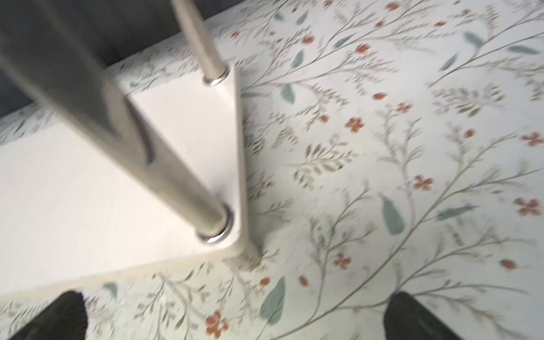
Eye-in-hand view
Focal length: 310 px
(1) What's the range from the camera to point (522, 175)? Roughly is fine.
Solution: approx. 25 cm
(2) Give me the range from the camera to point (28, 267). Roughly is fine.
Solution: approx. 26 cm
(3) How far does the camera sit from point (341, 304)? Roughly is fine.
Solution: approx. 24 cm
